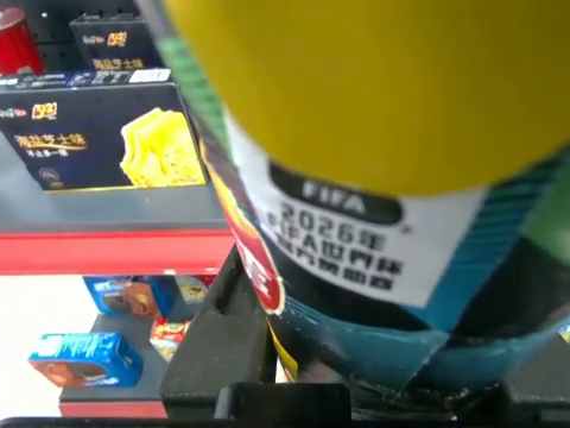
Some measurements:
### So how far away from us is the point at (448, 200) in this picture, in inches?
1.3in

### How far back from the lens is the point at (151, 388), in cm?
66.1cm

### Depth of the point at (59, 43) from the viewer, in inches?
20.6in

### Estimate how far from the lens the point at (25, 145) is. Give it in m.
0.350m

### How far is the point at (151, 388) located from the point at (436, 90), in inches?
28.9in

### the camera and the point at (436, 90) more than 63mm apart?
No

